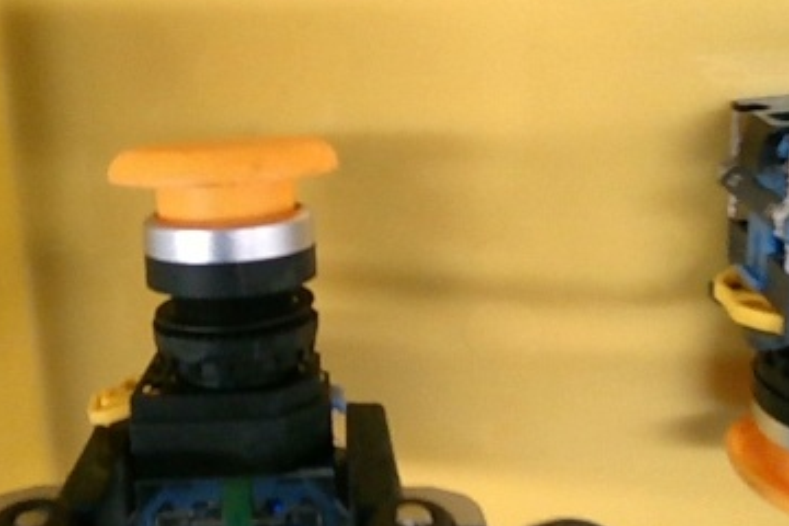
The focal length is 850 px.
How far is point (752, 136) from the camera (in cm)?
15.9
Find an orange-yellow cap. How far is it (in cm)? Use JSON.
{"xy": [239, 180], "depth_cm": 13.4}
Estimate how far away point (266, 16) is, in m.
0.17
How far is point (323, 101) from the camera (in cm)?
17.6
